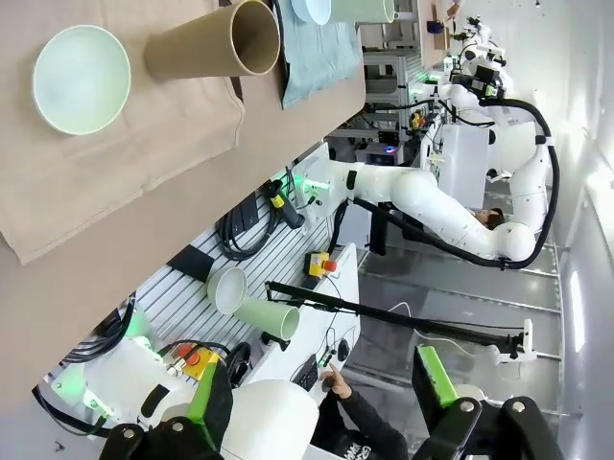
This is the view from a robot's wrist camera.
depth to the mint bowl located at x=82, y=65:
30 cm.
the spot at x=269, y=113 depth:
73 cm.
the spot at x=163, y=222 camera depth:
52 cm.
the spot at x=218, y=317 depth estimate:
87 cm.
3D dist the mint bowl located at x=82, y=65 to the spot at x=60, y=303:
29 cm.
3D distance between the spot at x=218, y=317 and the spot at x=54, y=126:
67 cm.
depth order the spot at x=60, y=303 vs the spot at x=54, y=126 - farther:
The spot at x=60, y=303.
